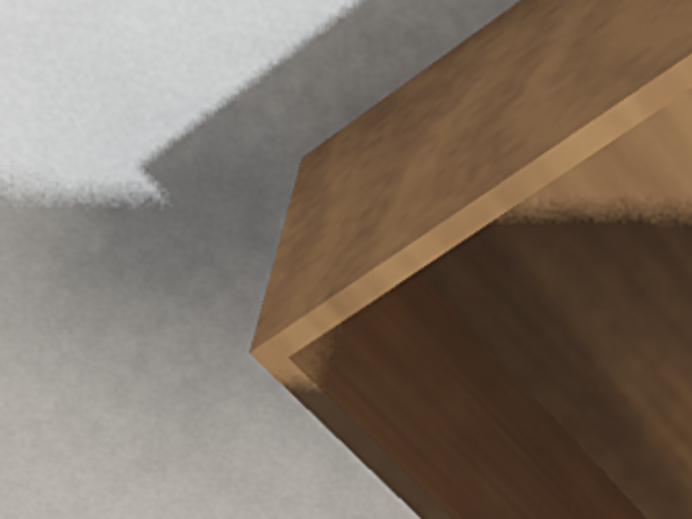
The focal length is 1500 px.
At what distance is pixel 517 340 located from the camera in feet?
0.529

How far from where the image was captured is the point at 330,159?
0.489 feet

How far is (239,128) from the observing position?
155mm

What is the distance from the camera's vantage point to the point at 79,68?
0.154m
